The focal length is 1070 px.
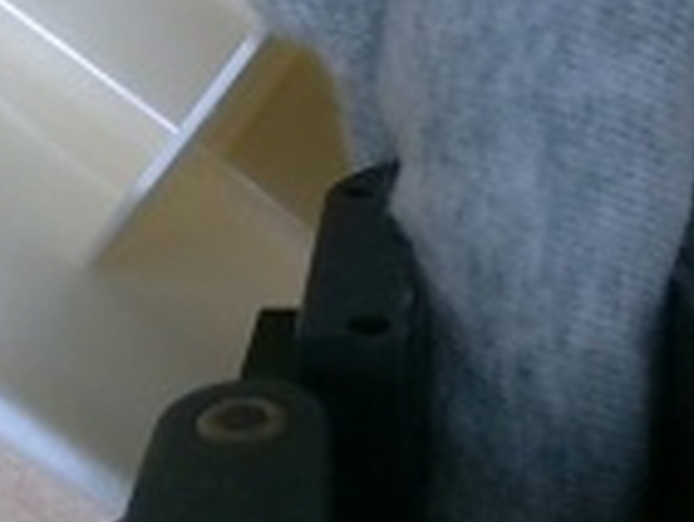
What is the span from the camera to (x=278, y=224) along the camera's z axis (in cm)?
15.2

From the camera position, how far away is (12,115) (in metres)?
0.13

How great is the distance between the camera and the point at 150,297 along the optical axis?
4.35 inches

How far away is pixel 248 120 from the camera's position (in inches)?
5.87

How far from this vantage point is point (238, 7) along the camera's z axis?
145 mm

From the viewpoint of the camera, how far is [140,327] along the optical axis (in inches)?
4.06

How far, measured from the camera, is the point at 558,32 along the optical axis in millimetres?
74

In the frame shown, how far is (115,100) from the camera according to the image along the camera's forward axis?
5.79 inches
